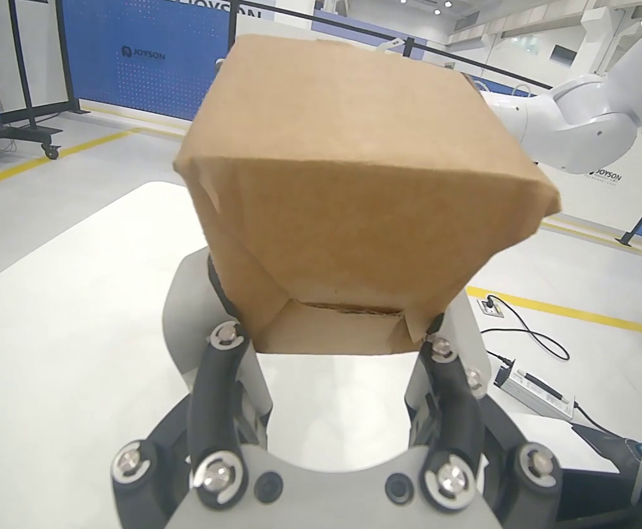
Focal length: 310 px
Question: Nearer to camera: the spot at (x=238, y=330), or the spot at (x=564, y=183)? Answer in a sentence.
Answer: Between the spot at (x=564, y=183) and the spot at (x=238, y=330), the nearer to the camera turns out to be the spot at (x=238, y=330).

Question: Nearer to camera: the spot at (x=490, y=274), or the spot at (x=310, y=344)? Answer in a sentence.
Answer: Between the spot at (x=310, y=344) and the spot at (x=490, y=274), the nearer to the camera turns out to be the spot at (x=310, y=344).

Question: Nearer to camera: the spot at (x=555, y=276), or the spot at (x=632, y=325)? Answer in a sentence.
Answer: Between the spot at (x=632, y=325) and the spot at (x=555, y=276), the nearer to the camera turns out to be the spot at (x=632, y=325).

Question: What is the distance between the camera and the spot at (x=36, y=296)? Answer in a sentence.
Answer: The distance from the camera to the spot at (x=36, y=296) comes out to 0.33 meters.

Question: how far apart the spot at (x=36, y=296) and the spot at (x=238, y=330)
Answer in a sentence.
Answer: The real-world distance between the spot at (x=36, y=296) and the spot at (x=238, y=330) is approximately 0.37 meters.

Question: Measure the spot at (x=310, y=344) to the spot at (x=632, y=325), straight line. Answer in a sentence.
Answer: The vector from the spot at (x=310, y=344) to the spot at (x=632, y=325) has a length of 2.54 meters.

